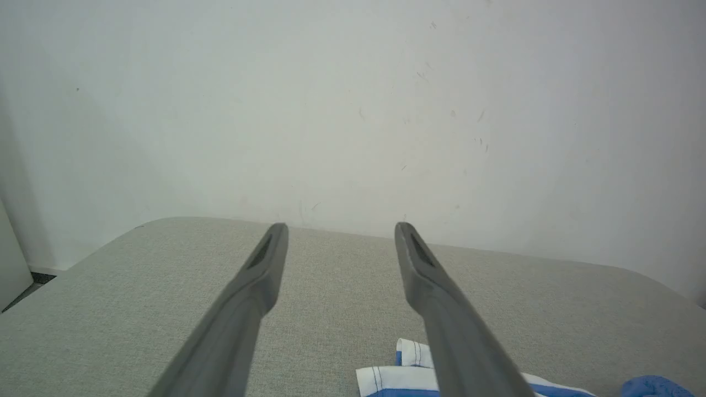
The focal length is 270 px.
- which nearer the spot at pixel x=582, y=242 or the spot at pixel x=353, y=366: spot at pixel x=353, y=366
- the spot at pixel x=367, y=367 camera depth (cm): 25.6
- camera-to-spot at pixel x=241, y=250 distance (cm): 42.6
